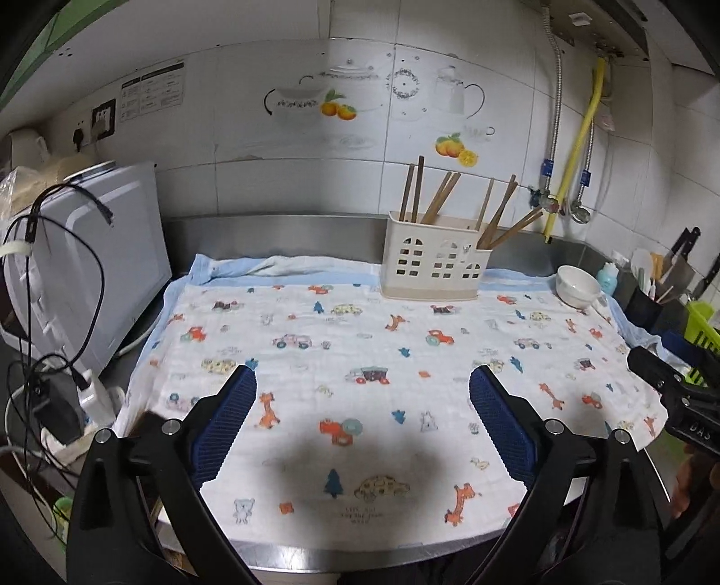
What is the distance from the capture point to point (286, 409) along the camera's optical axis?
0.281 m

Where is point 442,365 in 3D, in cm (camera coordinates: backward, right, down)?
(-36.2, 10.9, 10.2)

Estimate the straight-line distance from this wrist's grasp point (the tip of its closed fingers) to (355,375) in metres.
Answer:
0.217

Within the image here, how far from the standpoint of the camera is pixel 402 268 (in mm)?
464

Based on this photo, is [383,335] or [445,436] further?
[383,335]

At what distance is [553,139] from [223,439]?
0.720 meters

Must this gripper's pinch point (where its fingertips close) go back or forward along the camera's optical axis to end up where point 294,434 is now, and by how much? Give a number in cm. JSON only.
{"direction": "forward", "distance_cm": 12.5}

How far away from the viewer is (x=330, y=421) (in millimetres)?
275

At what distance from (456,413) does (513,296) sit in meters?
0.354

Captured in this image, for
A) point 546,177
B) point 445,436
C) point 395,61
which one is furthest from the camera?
point 546,177

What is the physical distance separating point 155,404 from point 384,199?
522mm

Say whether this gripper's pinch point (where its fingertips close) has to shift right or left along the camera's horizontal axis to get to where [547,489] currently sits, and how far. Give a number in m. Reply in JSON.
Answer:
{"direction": "right", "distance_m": 0.045}

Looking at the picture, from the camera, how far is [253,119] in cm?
41.3

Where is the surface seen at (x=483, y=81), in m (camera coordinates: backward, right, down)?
(-0.408, 0.247, -0.432)

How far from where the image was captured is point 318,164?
1.576 ft

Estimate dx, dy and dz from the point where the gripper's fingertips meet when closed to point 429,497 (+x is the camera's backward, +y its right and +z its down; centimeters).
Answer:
(-7.3, 6.4, 16.1)

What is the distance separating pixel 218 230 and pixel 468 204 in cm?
52.8

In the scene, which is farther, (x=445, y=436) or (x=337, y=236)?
(x=337, y=236)

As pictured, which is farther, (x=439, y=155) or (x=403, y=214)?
(x=439, y=155)

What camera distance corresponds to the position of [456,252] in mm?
449

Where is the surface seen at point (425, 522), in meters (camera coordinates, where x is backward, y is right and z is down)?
(-0.181, 0.057, 0.209)

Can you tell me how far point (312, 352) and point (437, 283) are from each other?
250mm

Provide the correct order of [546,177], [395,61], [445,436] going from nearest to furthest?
[445,436] → [395,61] → [546,177]

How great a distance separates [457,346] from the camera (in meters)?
0.395

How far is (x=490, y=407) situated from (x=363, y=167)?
1.618 ft

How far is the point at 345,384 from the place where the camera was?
32.2 centimetres

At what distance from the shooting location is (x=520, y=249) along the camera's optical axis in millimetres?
608
